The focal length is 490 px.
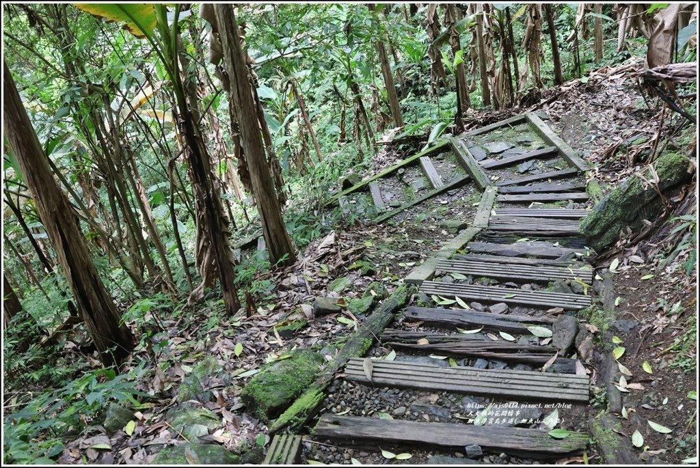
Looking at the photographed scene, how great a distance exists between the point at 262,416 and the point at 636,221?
310 centimetres

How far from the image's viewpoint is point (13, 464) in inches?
87.8

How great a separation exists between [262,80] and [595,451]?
23.3ft

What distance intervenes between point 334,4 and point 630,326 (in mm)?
5063

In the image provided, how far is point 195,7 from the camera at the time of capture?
558 centimetres

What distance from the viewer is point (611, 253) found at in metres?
3.82

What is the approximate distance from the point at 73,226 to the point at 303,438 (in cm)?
242

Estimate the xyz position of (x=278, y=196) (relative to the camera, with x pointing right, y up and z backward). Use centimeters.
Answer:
(-97, 51, -664)

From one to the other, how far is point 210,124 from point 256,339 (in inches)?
167

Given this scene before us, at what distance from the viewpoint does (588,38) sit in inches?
412

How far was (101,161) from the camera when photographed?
17.6ft

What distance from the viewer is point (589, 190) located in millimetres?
5238

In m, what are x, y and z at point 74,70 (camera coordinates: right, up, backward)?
(-2.88, 1.72, -5.13)

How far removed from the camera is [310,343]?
3.57 m

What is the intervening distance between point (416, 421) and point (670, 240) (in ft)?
6.89

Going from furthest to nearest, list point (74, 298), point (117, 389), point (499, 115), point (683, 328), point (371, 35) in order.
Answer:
point (499, 115)
point (371, 35)
point (74, 298)
point (117, 389)
point (683, 328)

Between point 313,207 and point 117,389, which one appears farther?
point 313,207

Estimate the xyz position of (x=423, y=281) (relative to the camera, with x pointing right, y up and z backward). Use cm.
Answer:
(59, -38, -393)

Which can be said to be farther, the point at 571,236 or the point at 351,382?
the point at 571,236

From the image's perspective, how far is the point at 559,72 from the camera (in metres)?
8.17

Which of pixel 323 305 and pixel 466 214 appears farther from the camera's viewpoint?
pixel 466 214

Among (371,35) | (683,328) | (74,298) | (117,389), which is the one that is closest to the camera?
(683,328)

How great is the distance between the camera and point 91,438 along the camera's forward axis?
278 cm
